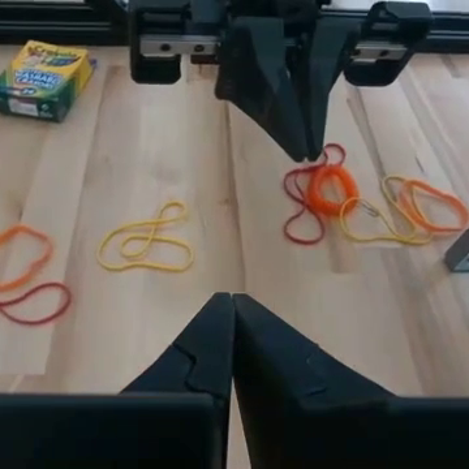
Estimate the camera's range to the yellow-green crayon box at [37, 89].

about 426 mm

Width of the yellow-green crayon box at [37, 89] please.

about 83 mm

